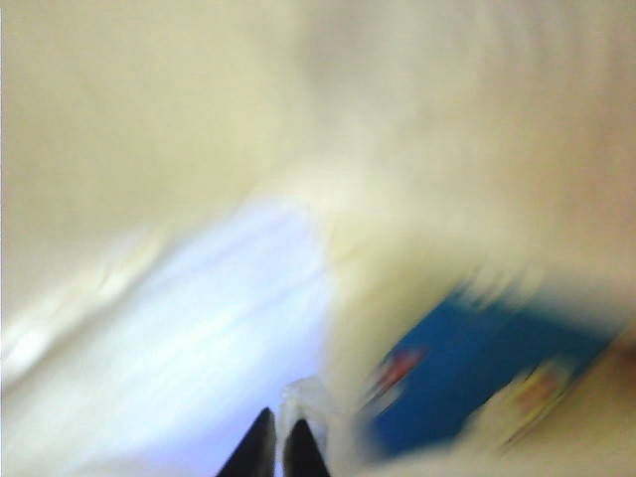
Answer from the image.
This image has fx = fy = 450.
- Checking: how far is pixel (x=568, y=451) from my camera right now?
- 19.4 cm from the camera.
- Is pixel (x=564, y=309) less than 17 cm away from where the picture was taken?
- no
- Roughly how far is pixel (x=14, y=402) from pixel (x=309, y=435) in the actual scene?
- Estimated: 23.2 cm.
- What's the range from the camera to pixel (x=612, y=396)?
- Approximately 20.1 cm.
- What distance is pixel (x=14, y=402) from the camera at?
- Its depth is about 24.2 cm.
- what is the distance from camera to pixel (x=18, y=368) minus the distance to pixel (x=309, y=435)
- 16.4 cm behind.
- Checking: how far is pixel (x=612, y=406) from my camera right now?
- Somewhere near 19.9 cm.
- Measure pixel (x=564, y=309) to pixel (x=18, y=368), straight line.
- About 29.0 cm apart.
